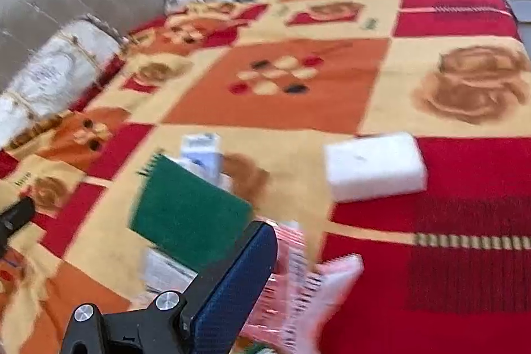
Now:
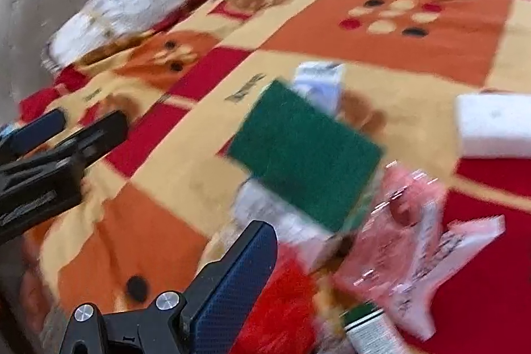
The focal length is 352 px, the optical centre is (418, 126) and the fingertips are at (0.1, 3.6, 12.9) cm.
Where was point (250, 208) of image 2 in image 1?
[156, 272]
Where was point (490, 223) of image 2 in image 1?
[350, 262]
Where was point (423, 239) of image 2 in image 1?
[295, 282]
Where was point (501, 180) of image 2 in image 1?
[374, 219]
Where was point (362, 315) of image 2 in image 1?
[255, 353]
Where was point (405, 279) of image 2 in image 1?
[286, 319]
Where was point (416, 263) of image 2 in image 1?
[294, 305]
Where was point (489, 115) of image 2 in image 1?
[354, 161]
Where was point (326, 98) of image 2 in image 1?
[206, 167]
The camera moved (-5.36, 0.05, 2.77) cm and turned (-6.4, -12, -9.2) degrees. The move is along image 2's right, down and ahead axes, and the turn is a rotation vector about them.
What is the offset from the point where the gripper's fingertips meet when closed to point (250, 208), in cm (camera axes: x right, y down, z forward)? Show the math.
In image 1: (156, 272)
Lens distortion: too large to triangulate
Depth ~ 21.0 cm
Right of the camera ~ -11.2 cm
Down from the camera ~ 5.4 cm
Offset = (right, down, depth) - fingertips = (-11.2, 5.4, 21.0) - (0.1, 3.6, 12.9) = (-11.3, 1.8, 8.1) cm
Between the fingers? no
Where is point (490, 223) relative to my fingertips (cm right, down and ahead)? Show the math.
In image 1: (350, 262)
Lens distortion: too large to triangulate
Depth ~ 20.4 cm
Right of the camera ~ 4.4 cm
Down from the camera ~ 5.9 cm
Offset = (right, down, depth) - fingertips = (4.4, 5.9, 20.4) - (0.1, 3.6, 12.9) = (4.3, 2.3, 7.5) cm
Between the fingers? no
